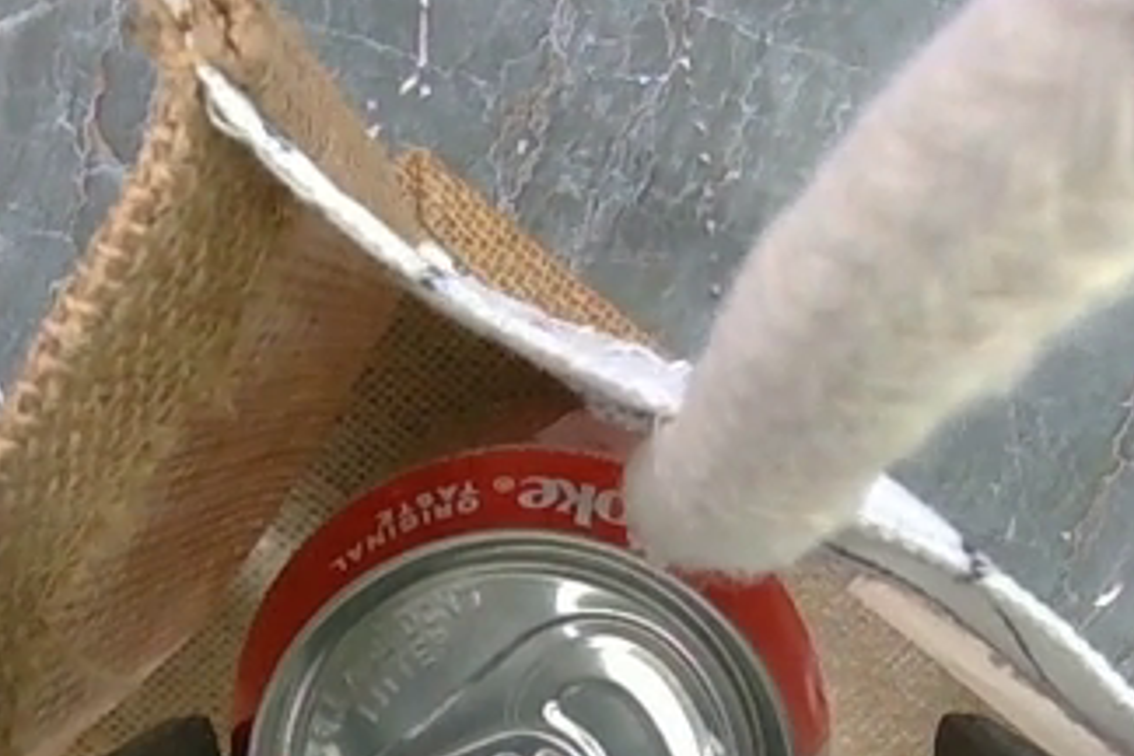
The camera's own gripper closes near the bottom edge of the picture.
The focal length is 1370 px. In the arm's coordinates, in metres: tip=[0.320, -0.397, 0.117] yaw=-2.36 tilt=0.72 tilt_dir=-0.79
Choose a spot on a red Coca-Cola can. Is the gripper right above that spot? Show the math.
Red Coca-Cola can: pixel (537, 754)
Spot straight below the gripper: (570, 744)
Offset right in the image ≈ -0.003 m
Offset up in the image ≈ 0.004 m
Image right, in the arm's axes = (cos(yaw), sin(yaw)) = (cos(-2.36), sin(-2.36)) = (-0.710, -0.704)
Image up, in the arm's axes = (-sin(yaw), cos(yaw)) = (0.704, -0.710)
Move = offset right × image right + offset up × image up = -0.003 × (-0.710, -0.704) + 0.004 × (0.704, -0.710) = (0.005, -0.001) m
Goal = tip + move = (0.320, -0.397) + (0.005, -0.001) = (0.325, -0.398) m
Length of the move = √(0.005² + (-0.001)²) = 0.005 m
Lined up (within 0.02 m)? 0.005 < 0.02, so yes
